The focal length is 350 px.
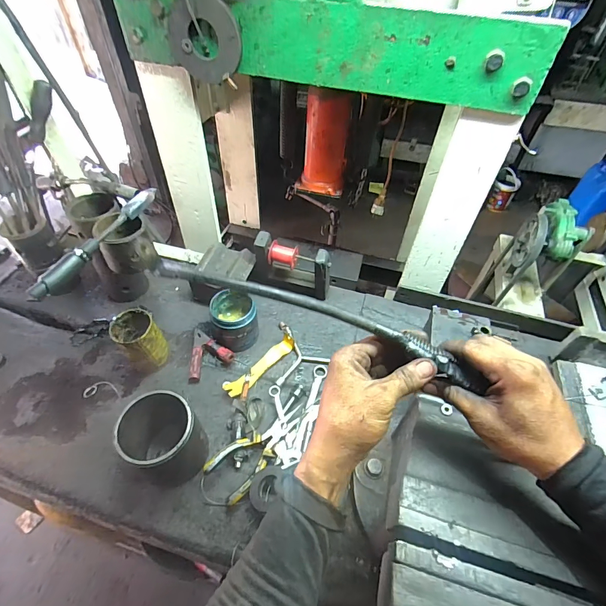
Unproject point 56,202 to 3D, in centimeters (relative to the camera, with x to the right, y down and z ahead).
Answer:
(-54.0, -22.0, 76.3)

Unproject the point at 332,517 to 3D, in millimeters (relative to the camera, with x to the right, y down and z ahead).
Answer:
(25, 179, 291)

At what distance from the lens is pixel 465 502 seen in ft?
1.055

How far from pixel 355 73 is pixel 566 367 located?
70.8 centimetres

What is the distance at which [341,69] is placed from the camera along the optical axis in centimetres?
61.8

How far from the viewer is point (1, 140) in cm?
62.7

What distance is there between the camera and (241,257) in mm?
785

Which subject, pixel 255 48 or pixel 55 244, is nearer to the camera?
pixel 255 48

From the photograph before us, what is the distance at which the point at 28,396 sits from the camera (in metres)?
0.664

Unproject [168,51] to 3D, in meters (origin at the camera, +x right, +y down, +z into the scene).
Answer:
(-0.263, -0.492, 0.683)

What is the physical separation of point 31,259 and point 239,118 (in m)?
0.691

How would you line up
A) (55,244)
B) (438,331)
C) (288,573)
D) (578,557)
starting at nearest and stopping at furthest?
1. (288,573)
2. (578,557)
3. (438,331)
4. (55,244)

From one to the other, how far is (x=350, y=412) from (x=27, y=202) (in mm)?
771

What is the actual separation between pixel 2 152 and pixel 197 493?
2.290 ft

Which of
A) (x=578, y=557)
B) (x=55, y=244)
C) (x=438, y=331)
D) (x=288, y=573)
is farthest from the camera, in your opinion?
(x=55, y=244)

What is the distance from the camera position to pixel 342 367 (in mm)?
325

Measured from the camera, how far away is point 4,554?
3.861 feet

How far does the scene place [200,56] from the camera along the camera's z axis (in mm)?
664

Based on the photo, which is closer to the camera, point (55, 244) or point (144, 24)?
point (144, 24)

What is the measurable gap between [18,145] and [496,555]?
3.055 ft

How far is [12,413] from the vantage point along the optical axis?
645 millimetres

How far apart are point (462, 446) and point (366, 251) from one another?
2.065 metres

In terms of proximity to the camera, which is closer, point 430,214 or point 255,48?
point 255,48
